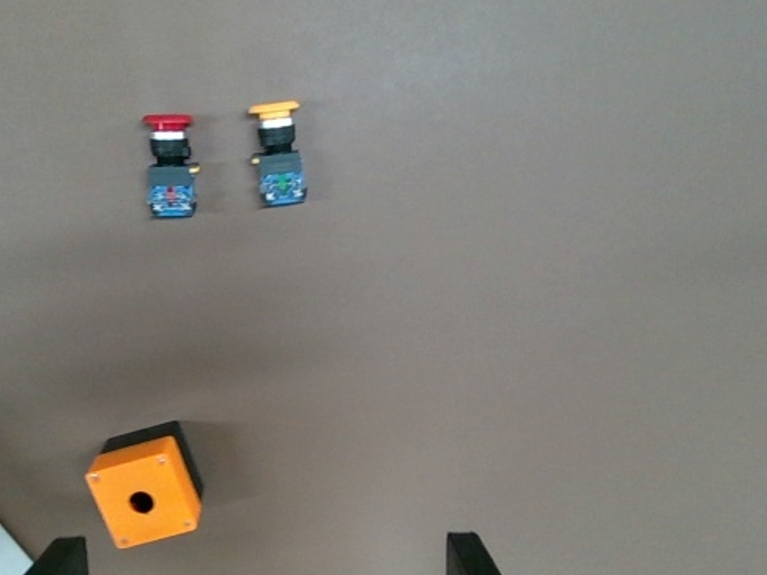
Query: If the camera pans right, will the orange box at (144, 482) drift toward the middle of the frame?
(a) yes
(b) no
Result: (b) no
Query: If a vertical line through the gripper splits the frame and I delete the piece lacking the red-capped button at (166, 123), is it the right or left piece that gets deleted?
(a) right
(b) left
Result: (a) right
